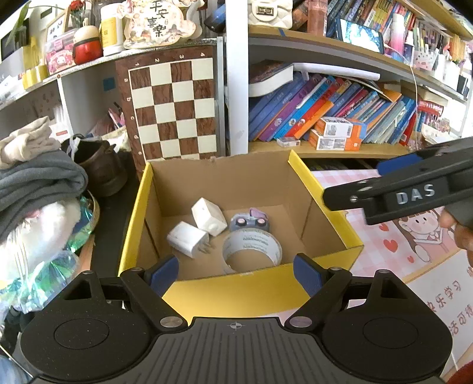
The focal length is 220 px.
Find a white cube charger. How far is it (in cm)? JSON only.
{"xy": [207, 215], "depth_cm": 33.3}
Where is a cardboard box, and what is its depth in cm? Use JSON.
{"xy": [275, 183], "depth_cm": 38.7}
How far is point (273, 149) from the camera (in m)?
0.53
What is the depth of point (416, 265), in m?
0.29
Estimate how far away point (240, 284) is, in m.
0.19
